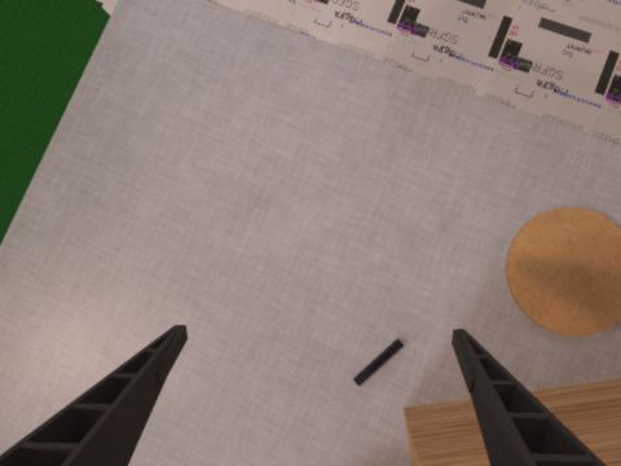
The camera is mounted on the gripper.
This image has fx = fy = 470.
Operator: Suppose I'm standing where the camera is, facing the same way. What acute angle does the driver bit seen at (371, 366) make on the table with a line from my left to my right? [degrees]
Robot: 41
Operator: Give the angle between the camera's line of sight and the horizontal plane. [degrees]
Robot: 80
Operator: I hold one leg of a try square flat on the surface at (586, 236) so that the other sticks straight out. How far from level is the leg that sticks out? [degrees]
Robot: 90
